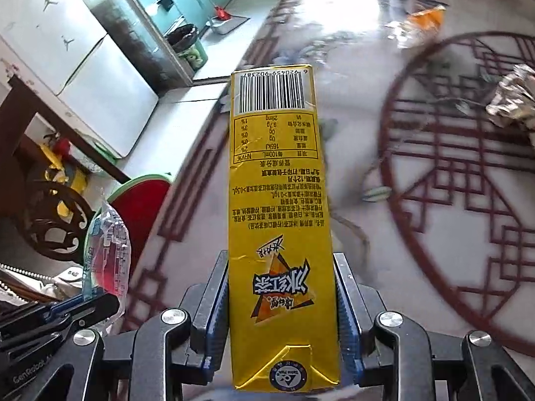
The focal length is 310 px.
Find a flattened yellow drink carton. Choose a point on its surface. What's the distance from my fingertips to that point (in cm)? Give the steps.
Where the fingertips would meet: at (281, 265), depth ≈ 12.9 cm
Flattened yellow drink carton: at (278, 204), depth ≈ 10.6 cm
Ahead = object depth - fingertip depth = 10.6 - 12.9 = -2.3 cm
Right of the fingertips ≈ -0.1 cm
Down from the fingertips ≈ -2.9 cm
Total distance = √(ahead² + right² + down²) = √((-2.3)² + (-0.1)² + (-2.9)²) = 3.7 cm
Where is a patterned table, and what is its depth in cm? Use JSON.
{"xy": [450, 243], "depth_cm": 23.1}
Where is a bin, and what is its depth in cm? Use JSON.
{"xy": [137, 201], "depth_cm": 55.8}
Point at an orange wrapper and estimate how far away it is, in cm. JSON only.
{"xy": [420, 24], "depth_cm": 33.8}
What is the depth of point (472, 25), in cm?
35.2
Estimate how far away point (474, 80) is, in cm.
30.4
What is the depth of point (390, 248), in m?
0.248
